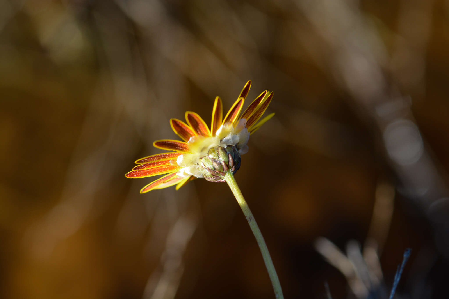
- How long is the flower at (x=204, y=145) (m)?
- approximately 0.028 meters
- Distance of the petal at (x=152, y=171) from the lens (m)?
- approximately 0.055 meters
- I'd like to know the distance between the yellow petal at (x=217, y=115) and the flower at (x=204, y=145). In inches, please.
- approximately 0.2 inches
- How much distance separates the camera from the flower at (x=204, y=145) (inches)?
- approximately 2.2 inches
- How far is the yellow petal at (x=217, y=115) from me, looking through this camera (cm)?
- approximately 5.3 centimeters
